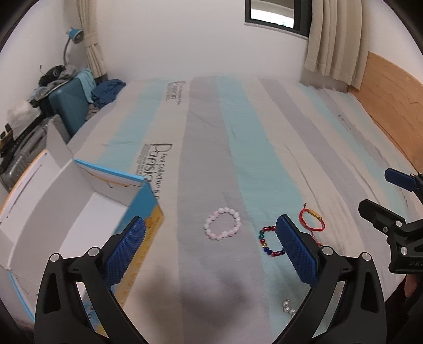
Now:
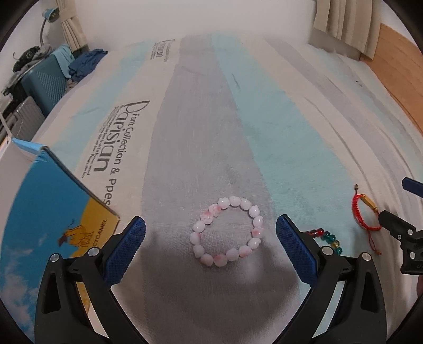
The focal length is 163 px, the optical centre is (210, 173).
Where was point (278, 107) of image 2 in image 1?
[259, 153]
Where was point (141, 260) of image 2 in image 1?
[177, 239]
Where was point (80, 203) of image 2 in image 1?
[153, 206]
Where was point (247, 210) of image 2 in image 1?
[233, 214]
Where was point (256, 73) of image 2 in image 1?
[249, 122]
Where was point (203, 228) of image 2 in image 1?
[210, 222]
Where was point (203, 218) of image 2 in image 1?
[211, 217]
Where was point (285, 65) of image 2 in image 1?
[273, 111]
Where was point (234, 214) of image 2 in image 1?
[226, 216]
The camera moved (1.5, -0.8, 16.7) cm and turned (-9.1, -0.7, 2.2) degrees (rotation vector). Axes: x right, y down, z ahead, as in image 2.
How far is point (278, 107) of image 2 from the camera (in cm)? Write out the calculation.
Match in image 1: (259, 153)
Lens distortion: too large to triangulate
Estimated depth ≈ 28.6 cm
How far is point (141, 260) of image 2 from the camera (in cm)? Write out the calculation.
Match in image 1: (177, 239)
Lens distortion: too large to triangulate
Estimated depth ≈ 13.6 cm
